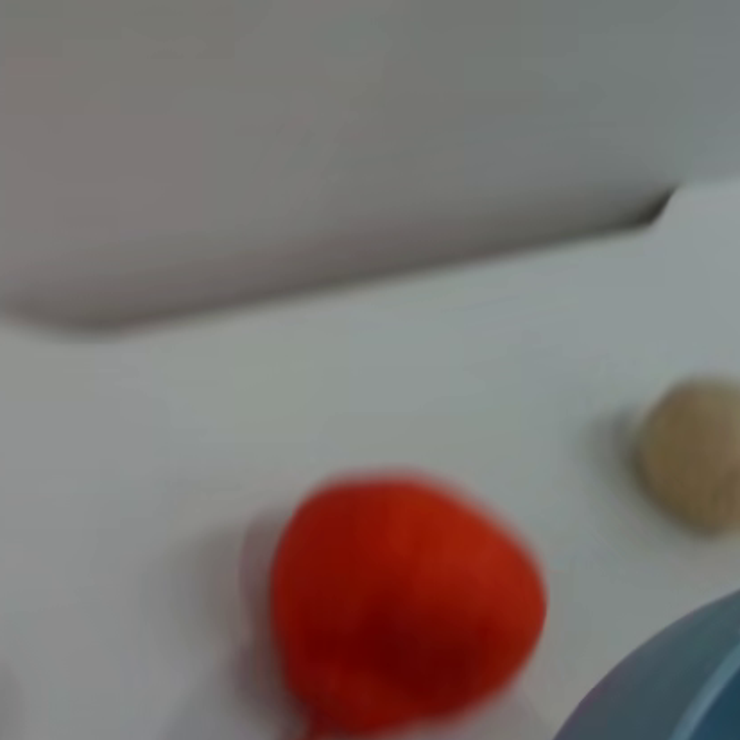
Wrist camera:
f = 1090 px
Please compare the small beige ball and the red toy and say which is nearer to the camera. the red toy
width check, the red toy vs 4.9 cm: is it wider yes
